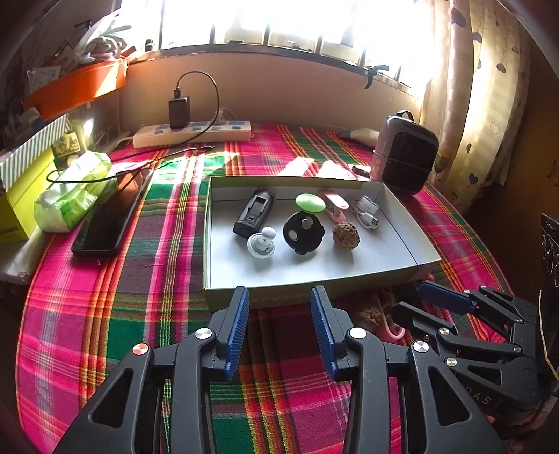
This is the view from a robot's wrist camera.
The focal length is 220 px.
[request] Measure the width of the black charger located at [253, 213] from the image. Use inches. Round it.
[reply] Maybe 1in.
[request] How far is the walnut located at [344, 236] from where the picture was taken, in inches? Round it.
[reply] Maybe 8in.
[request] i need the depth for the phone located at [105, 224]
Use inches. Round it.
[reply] Somewhere near 8in.
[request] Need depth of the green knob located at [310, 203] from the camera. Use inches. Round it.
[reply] About 9in from the camera.
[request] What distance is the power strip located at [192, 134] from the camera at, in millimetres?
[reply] 364mm or so.
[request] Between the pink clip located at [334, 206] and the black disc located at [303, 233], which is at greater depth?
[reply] The pink clip is the more distant one.
